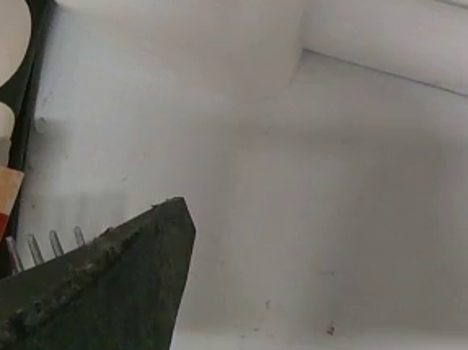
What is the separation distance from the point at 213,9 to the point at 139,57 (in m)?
0.052

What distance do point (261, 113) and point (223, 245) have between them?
0.042 meters

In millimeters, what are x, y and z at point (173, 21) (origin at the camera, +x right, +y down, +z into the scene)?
(-16, -41, 175)

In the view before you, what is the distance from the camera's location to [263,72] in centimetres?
19.0

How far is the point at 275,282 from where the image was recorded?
18.7 centimetres

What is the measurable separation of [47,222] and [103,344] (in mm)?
111

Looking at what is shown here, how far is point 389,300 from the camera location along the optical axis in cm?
17.8

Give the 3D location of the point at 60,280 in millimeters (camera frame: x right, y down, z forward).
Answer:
(-25, 15, 99)

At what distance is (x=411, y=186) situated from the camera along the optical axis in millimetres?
184

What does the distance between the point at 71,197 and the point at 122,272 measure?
102 mm

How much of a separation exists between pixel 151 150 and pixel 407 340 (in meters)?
0.097

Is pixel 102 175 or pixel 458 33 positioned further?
pixel 102 175

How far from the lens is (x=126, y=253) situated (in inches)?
4.52

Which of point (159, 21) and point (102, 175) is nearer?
point (159, 21)

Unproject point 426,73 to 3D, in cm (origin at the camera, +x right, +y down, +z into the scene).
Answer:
(5.7, -3.0, 18.3)

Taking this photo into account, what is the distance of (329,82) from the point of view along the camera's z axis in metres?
0.197

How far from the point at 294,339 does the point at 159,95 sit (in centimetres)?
8.8

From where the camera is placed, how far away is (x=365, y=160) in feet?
0.620

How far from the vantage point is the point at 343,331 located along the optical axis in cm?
17.9

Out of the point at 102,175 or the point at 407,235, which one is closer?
the point at 407,235

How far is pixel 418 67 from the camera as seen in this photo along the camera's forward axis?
0.183 metres
